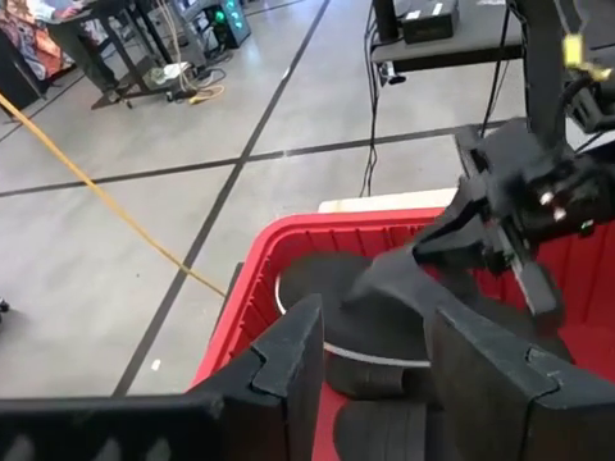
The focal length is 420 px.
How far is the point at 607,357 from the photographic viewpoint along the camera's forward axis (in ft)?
1.45

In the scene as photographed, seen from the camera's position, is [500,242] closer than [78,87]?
Yes

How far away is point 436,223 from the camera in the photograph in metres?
0.33

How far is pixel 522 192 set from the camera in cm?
27.6

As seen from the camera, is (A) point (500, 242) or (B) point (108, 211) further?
(B) point (108, 211)

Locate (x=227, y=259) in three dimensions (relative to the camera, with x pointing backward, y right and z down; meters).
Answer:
(-2.247, -0.423, 0.154)

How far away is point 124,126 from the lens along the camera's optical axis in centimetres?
412.2

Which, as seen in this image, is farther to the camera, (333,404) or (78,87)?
(78,87)

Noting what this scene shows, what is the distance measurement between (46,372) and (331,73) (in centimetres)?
295.0

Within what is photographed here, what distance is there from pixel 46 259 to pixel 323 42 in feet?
10.25

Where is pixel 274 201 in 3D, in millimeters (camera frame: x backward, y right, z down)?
(-2490, -189, -171)

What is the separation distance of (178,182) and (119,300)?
3.434 feet

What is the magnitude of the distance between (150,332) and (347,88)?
231.7 cm

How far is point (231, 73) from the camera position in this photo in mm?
4322

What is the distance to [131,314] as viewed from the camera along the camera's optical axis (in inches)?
83.73

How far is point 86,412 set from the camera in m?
0.04

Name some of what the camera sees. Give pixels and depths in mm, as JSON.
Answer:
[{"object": "black thong flip-flop", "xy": [345, 319], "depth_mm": 327}]

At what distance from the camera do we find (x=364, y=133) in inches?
107.67
